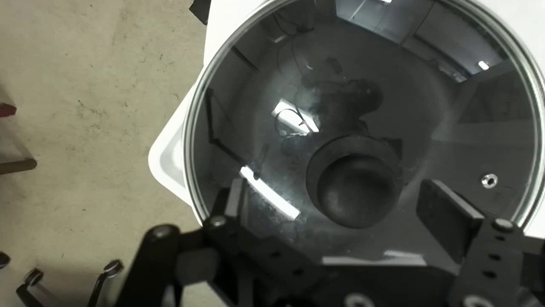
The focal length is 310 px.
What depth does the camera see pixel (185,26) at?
112.5 cm

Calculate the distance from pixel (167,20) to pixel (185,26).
6.9 cm

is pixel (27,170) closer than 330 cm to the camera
Yep

